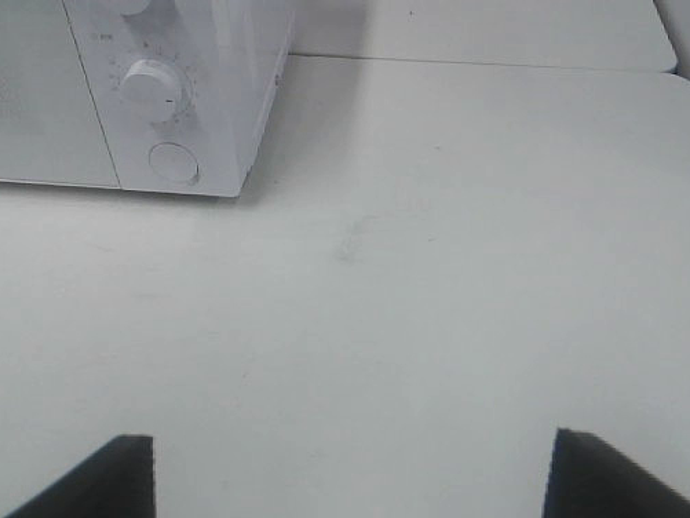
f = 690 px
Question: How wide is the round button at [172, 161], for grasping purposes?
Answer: 35 mm.

